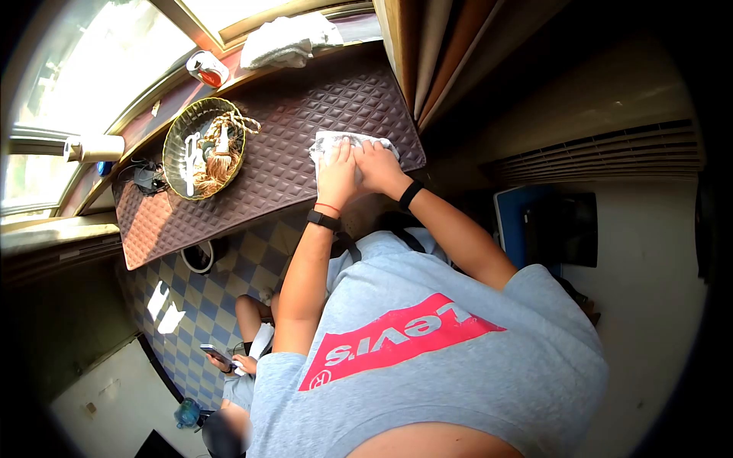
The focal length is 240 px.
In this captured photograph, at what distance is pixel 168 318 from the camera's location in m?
1.563

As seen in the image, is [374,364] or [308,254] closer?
[374,364]

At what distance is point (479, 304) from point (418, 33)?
362mm

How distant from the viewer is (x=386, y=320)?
0.295m

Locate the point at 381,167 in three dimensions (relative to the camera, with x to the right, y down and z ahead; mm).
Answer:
(48, -119, 466)

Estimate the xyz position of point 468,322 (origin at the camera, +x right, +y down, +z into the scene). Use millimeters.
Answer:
(119, 104, 216)

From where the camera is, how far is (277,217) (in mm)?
1417

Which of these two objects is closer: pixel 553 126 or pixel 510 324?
pixel 510 324

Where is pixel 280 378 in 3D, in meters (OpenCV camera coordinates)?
(-0.107, 0.211, 0.263)

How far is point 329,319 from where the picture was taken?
35.9cm

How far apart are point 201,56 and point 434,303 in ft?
2.103

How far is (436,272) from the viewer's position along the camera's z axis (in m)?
0.382

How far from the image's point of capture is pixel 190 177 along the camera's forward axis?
47.4 centimetres

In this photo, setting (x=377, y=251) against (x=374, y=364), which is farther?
(x=377, y=251)

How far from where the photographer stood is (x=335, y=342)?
0.294m

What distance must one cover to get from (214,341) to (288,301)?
186.8cm

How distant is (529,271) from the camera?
0.250 m

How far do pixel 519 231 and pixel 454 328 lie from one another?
2.815 feet

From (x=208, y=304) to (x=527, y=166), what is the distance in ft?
7.124

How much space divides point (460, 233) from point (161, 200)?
2.710 feet

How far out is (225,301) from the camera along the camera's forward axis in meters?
1.541
